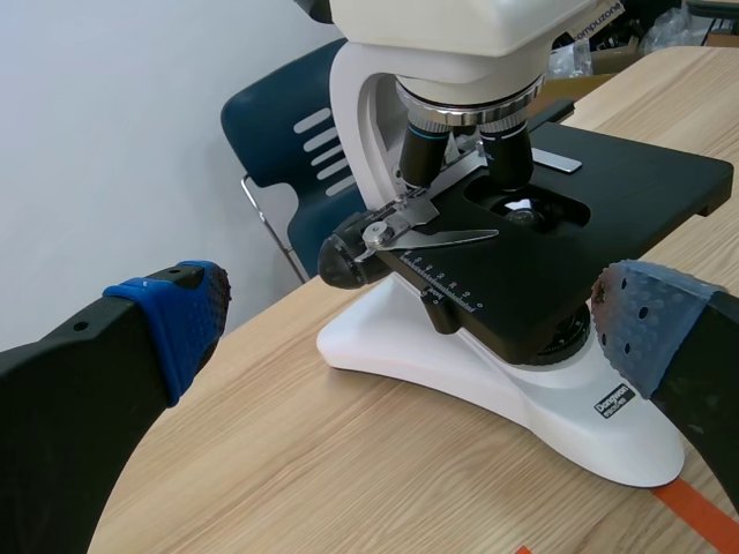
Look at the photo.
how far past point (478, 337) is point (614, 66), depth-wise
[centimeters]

176.2

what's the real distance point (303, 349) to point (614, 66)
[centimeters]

212.7

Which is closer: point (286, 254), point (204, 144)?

point (204, 144)

